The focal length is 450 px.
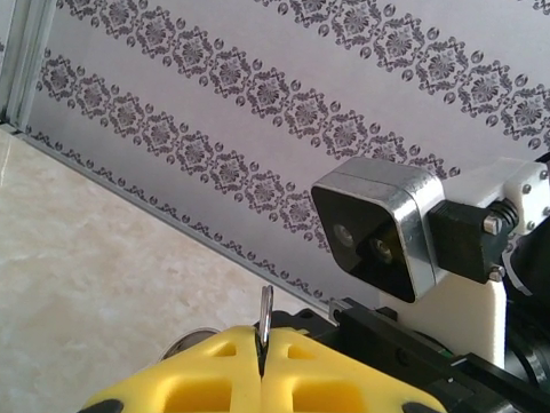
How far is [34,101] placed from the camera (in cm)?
69.0

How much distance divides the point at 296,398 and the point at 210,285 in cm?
49.1

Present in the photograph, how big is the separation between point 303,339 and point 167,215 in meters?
0.644

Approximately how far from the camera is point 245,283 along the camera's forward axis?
58.9 cm

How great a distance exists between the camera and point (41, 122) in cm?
70.2

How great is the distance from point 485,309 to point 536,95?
1.623 feet

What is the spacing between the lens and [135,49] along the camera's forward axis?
625 mm

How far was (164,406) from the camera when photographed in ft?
0.224

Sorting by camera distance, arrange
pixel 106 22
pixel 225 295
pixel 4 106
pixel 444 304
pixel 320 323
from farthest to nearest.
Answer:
pixel 4 106 > pixel 106 22 > pixel 225 295 > pixel 320 323 > pixel 444 304

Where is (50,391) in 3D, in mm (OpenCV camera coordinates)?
(-180, 149, 358)

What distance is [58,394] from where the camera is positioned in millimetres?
359

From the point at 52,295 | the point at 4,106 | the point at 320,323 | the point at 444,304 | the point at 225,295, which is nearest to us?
the point at 444,304

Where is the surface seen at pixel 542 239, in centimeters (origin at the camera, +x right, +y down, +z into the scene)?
(11.1, 1.4, 19.0)

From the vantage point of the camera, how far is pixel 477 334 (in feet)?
0.505

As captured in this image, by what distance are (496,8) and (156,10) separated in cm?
42.9

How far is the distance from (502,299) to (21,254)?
45.5cm

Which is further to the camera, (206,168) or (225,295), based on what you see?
(206,168)

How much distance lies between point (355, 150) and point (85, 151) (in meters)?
0.423

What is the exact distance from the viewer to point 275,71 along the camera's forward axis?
59.5cm

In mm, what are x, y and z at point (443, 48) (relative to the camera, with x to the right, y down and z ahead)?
(204, -192, 544)

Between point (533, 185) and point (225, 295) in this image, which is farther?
point (225, 295)

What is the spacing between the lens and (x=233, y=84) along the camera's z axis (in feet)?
2.014
